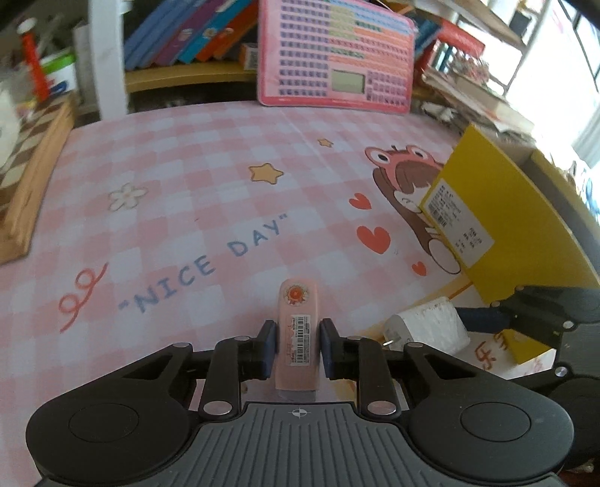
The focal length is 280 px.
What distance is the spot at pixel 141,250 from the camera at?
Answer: Around 193 millimetres.
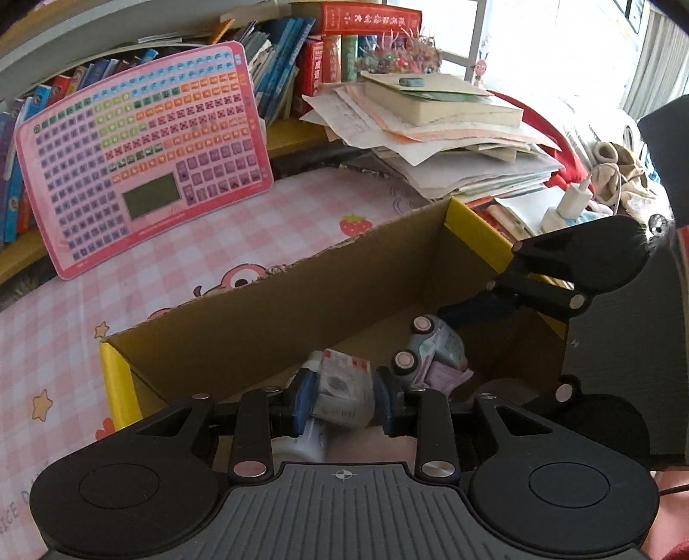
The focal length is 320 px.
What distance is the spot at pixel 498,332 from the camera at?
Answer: Around 217 millimetres.
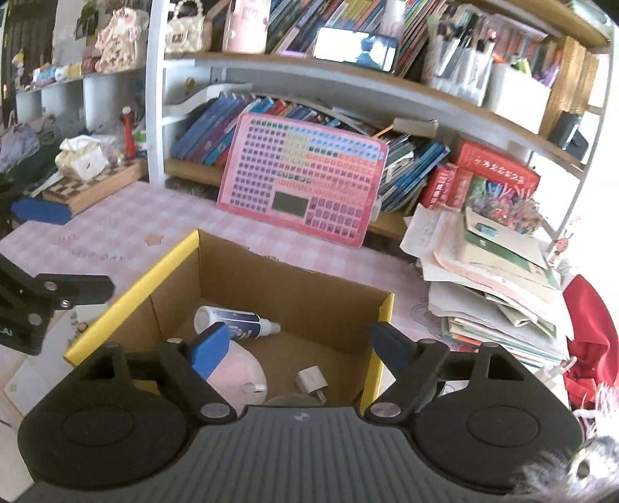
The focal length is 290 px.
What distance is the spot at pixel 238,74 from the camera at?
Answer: Around 698 millimetres.
